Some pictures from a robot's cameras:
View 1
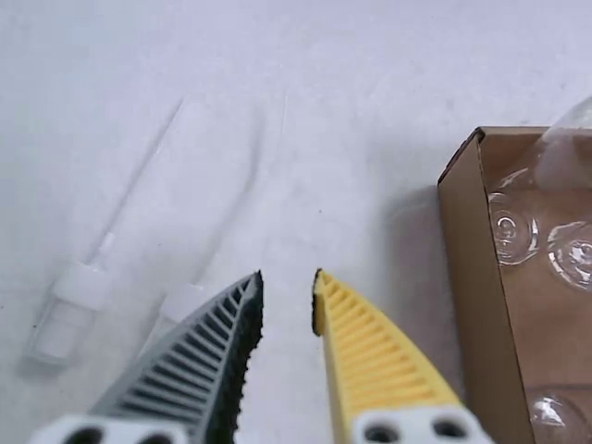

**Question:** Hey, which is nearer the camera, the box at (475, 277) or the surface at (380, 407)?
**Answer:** surface at (380, 407)

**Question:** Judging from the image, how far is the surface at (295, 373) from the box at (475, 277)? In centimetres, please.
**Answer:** 9.0

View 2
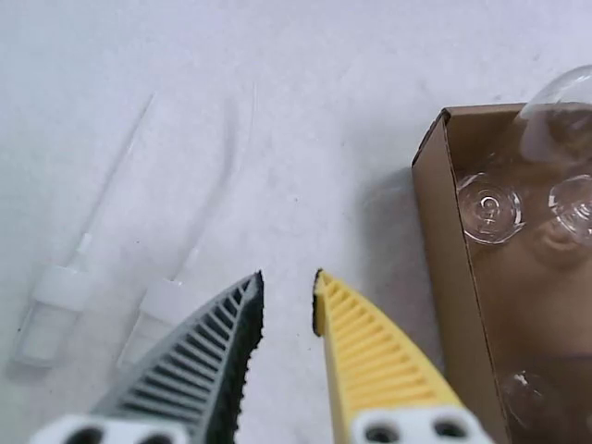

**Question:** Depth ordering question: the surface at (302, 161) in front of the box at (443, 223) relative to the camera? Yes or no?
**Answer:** no

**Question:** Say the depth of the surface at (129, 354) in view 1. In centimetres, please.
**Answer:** 18.8

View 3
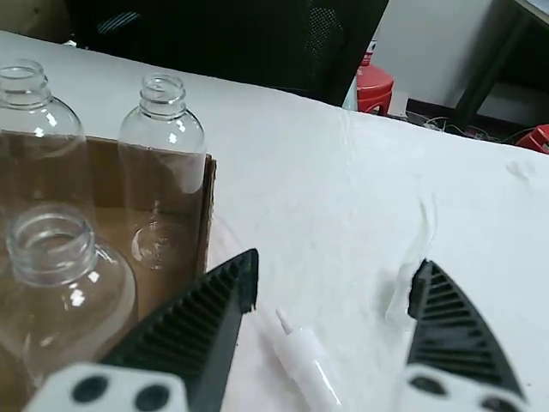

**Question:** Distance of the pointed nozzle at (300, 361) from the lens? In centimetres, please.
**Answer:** 19.1

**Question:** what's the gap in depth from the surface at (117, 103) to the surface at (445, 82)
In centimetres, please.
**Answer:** 146.8

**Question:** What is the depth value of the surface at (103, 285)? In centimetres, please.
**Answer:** 11.4

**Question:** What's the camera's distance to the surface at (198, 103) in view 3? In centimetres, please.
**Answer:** 37.2

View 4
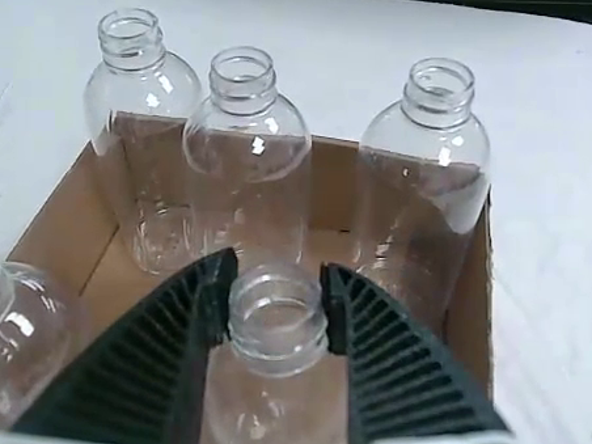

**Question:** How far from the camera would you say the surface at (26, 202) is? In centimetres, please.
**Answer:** 28.0

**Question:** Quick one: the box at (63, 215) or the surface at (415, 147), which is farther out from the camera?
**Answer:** box at (63, 215)

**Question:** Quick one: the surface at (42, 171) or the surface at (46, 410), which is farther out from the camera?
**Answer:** surface at (42, 171)

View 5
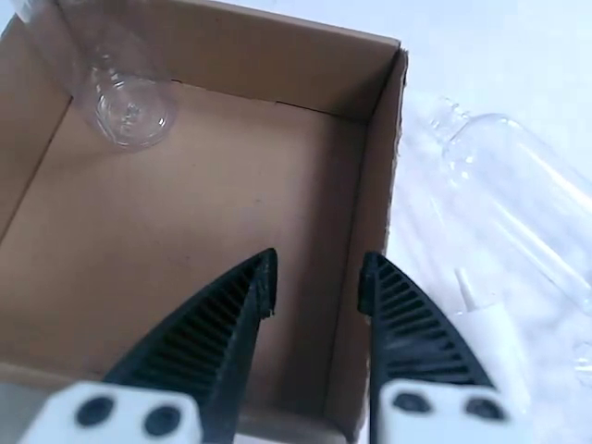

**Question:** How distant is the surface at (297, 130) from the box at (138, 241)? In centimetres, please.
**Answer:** 9.6

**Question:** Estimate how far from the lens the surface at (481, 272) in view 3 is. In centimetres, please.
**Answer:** 28.4

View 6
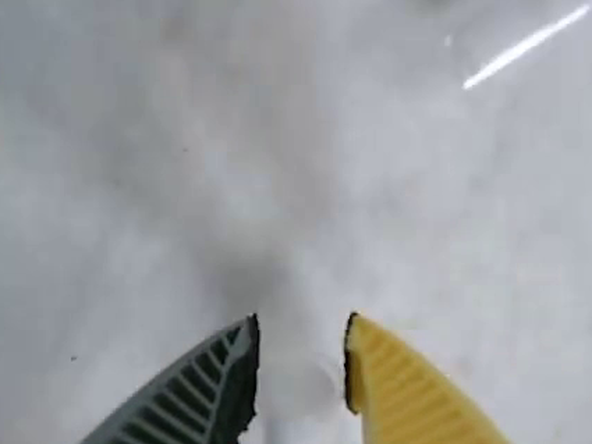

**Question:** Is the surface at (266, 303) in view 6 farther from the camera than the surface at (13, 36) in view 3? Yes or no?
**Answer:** no

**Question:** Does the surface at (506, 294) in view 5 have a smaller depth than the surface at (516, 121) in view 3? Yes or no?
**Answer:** yes

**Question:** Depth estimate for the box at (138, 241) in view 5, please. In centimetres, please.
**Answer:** 19.0

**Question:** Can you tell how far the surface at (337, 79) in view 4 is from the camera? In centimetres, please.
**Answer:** 34.0

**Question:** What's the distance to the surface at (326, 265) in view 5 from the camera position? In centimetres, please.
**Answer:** 19.2

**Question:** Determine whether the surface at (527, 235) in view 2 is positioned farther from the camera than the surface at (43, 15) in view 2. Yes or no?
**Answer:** no

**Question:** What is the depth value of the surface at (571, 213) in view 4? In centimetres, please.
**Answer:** 27.5

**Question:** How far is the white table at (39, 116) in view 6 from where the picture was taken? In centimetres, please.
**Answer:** 12.6

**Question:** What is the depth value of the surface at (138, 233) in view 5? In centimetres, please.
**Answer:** 19.1

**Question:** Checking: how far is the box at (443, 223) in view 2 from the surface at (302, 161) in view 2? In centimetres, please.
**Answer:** 8.4

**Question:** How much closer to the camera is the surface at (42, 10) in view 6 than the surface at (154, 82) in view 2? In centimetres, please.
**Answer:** 13.1

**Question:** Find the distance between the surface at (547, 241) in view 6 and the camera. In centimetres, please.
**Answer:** 13.7

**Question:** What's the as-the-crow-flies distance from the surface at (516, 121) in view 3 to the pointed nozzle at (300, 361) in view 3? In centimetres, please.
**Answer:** 208.4

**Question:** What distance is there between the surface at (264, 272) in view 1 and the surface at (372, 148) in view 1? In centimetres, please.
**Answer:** 9.6

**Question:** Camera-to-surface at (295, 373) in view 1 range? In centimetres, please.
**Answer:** 18.9

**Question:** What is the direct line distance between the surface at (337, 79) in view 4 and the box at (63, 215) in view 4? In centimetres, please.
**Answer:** 18.2

